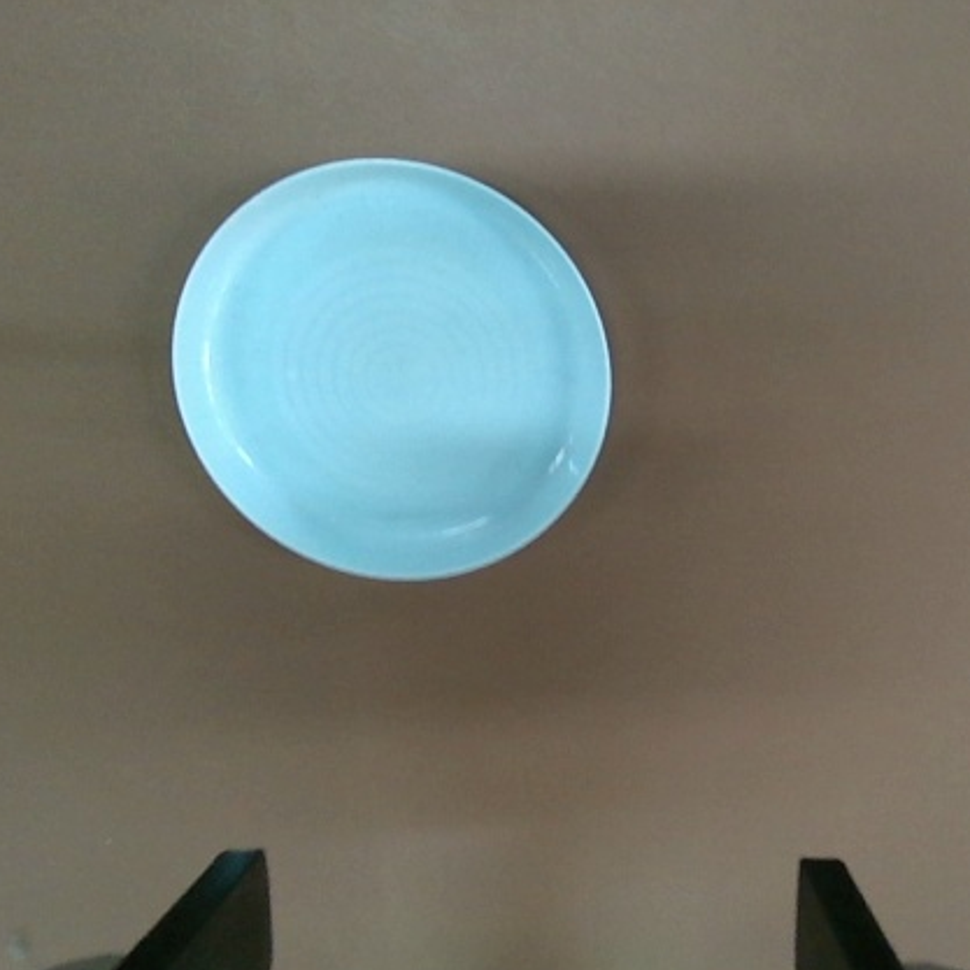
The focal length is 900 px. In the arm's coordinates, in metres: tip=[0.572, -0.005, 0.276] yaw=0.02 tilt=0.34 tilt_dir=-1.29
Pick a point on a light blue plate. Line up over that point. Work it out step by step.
Light blue plate: pixel (391, 364)
Where the gripper would land: (515, 423)
Offset right in the image: about -0.053 m
Offset up in the image: about 0.029 m
Image right, in the arm's axes = (cos(yaw), sin(yaw)) = (cos(0.02), sin(0.02)) = (1.000, 0.020)
Image up, in the arm's axes = (-sin(yaw), cos(yaw)) = (-0.020, 1.000)
Move = offset right * image right + offset up * image up = -0.053 * (1.000, 0.020) + 0.029 * (-0.020, 1.000) = (-0.054, 0.028) m
New position = tip + move = (0.572, -0.005) + (-0.054, 0.028) = (0.518, 0.023) m
Distance to move = sqrt((-0.054)^2 + 0.028^2) = 0.061 m
Lined up before moving (within 0.02 m)? 0.061 >= 0.02, so no
